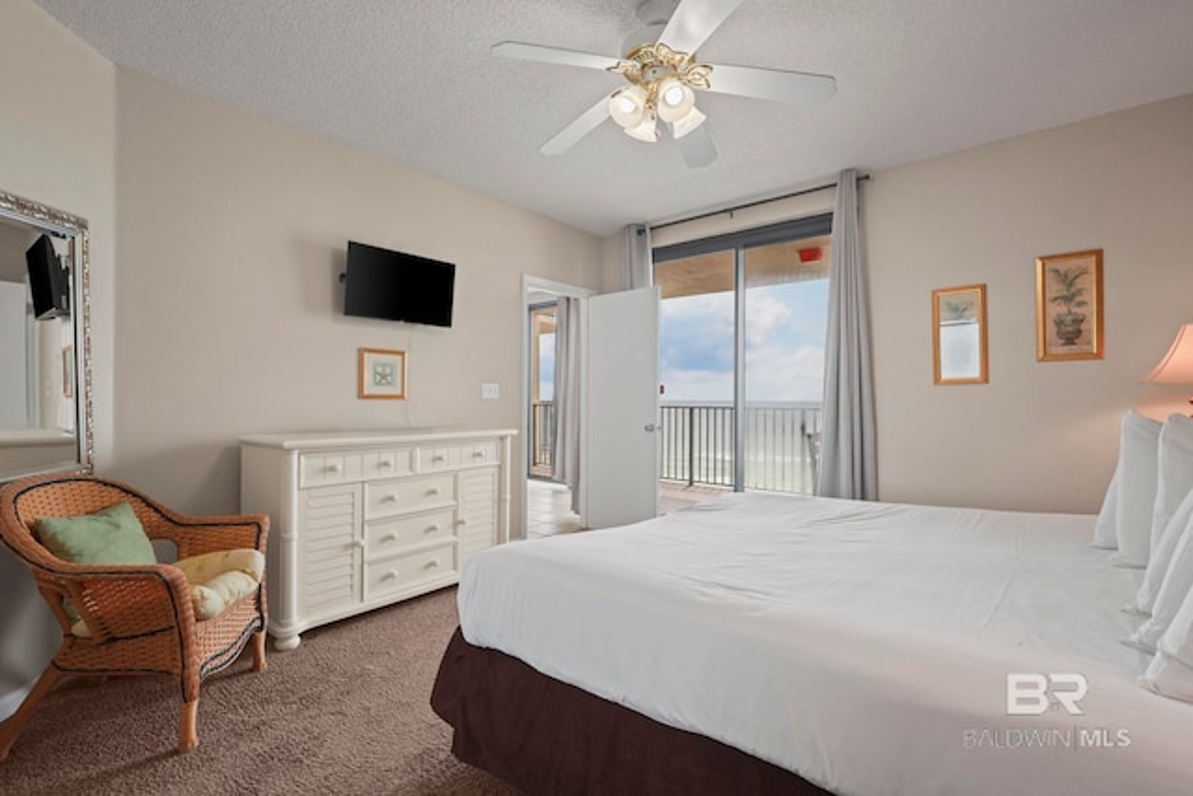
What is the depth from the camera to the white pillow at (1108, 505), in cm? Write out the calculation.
Opposite edges: (1116, 468), (1115, 549)
Physical size across the line of sight ~ 26.6 cm
Apparent size = sqrt((1116 - 1115)**2 + (549 - 468)**2) = 81 px
Focal length ~ 550 px
Depth = focal length * physical size / apparent size = 550 * 26.6 / 81 = 180.6 cm
